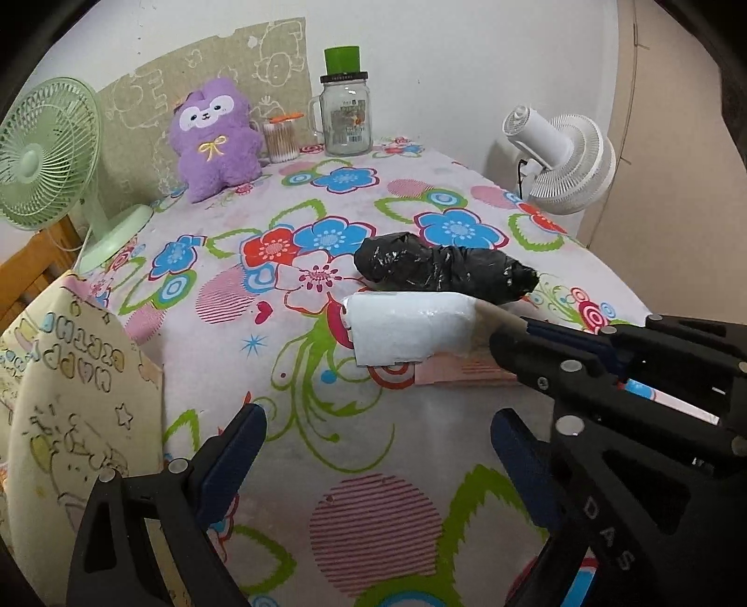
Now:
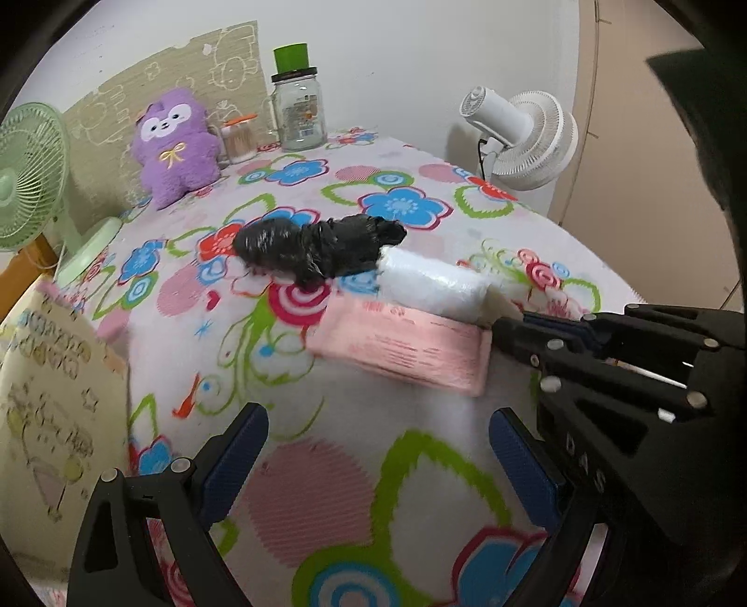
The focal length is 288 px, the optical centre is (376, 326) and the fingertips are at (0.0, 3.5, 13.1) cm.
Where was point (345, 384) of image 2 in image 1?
[415, 419]
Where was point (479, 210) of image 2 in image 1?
[533, 242]
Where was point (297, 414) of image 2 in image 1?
[365, 448]
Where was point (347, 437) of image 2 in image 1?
[417, 473]
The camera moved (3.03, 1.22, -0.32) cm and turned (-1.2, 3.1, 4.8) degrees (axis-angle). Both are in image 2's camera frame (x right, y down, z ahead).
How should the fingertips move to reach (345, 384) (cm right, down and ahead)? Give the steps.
In image 1: (415, 419)
Lens distortion: small
Corrected for the turn = (415, 419) rotated by (1.2, -3.1, -4.8) degrees = (406, 409)
Disparity in x = 406 - 345 = 61 px
Pixels from centre = 406 - 376 = 30 px
Depth = (focal length × move right - pixels from centre × move ahead) / disparity = (288 × 3.03 - 30 × (-0.32)) / 61 = (872.64 - (-9.6)) / 61 = 882.24 / 61 = 14.5 cm
Right of the camera = (x - centre x) × depth / focal length = (345 - 376) × 14.5 / 288 = -1.6 cm
Down from the camera = (y - centre y) × depth / focal length = (384 - 326) × 14.5 / 288 = 2.9 cm
Offset = (right, down, depth) - fingertips = (-1.6, 2.9, 14.5) - (0.0, 3.5, 13.1) = (-1.6, -0.6, 1.4) cm
Between the fingers? no
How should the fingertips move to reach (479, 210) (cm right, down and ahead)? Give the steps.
In image 1: (533, 242)
Lens distortion: too large to triangulate
Depth by eye ≈ 23.7 cm
Right of the camera ≈ 9.5 cm
Down from the camera ≈ -10.6 cm
Offset = (right, down, depth) - fingertips = (9.5, -10.6, 23.7) - (0.0, 3.5, 13.1) = (9.5, -14.1, 10.6) cm
Between the fingers? no
